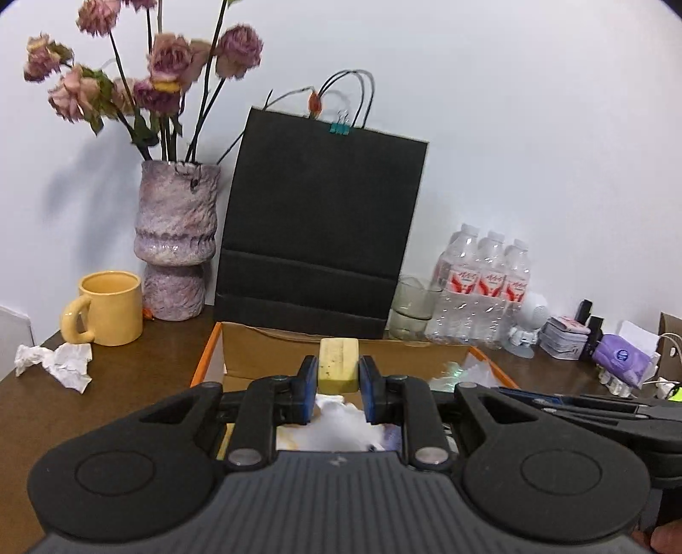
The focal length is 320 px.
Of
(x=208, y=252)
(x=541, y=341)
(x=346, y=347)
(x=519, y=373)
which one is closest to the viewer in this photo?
(x=346, y=347)

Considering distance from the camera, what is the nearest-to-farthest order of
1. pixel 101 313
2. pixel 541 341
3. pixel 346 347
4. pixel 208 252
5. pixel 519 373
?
pixel 346 347 < pixel 101 313 < pixel 208 252 < pixel 519 373 < pixel 541 341

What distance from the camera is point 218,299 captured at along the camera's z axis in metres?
0.428

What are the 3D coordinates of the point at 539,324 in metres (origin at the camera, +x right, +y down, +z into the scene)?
(0.417, 0.082, 0.566)

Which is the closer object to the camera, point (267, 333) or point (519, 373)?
point (267, 333)

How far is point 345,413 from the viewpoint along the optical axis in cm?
20.6

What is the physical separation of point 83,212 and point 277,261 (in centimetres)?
44.5

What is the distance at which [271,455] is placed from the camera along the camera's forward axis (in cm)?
6.0

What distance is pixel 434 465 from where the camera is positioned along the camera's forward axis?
56mm

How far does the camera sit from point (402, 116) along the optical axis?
1.587 feet

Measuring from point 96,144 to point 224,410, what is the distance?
635mm

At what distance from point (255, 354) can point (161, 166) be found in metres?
0.278

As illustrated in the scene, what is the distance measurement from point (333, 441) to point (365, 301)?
0.287 metres

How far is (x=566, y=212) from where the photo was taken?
56.6 cm

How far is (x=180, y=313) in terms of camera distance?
1.467ft

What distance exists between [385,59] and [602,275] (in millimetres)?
743

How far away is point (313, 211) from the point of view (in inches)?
16.43

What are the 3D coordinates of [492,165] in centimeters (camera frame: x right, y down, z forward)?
(28.9, -22.8, 52.3)

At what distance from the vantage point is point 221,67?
0.292 m

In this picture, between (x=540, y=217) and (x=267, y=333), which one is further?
(x=540, y=217)

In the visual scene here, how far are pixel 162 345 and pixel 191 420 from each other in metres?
0.374

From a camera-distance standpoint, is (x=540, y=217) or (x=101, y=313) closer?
(x=101, y=313)

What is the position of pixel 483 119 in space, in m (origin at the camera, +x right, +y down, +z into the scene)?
(0.269, -0.310, 0.493)
